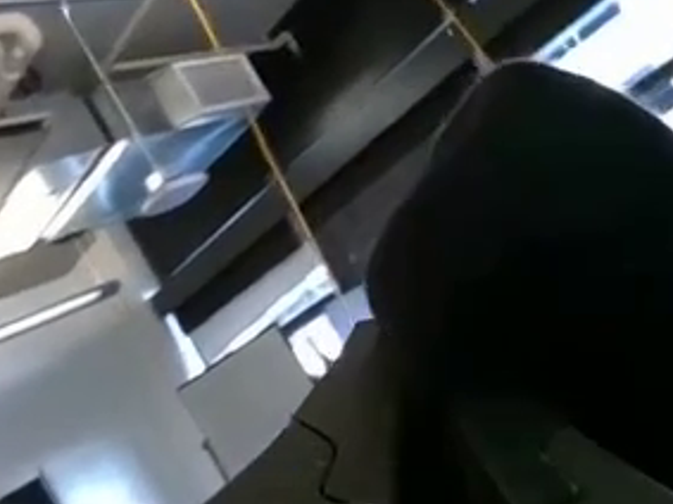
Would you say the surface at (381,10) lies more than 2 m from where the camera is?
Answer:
yes
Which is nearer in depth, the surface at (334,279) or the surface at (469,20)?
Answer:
the surface at (469,20)
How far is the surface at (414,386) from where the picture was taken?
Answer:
0.08 m
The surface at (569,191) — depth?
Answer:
0.09 m
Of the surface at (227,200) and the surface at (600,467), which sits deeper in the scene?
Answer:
the surface at (227,200)
